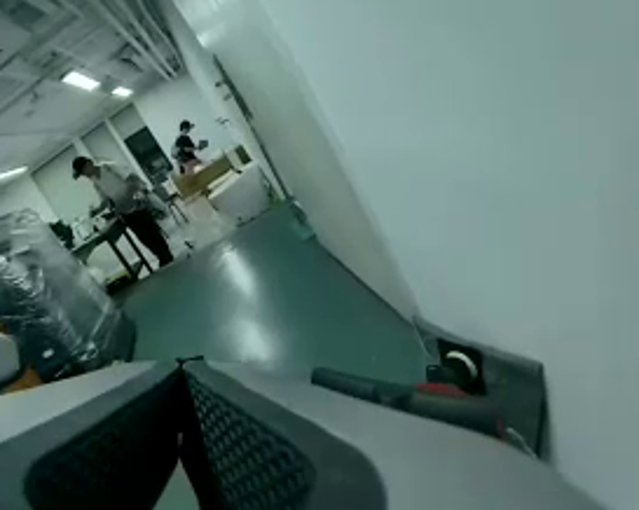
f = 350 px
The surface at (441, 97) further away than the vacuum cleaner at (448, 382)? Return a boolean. false
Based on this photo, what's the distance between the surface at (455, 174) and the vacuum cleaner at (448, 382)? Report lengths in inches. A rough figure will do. 13
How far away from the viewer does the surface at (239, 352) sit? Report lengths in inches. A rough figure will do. 63
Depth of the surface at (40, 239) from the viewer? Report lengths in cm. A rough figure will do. 146
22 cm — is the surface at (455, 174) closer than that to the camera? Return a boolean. false
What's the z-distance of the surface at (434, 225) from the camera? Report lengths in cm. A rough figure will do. 62
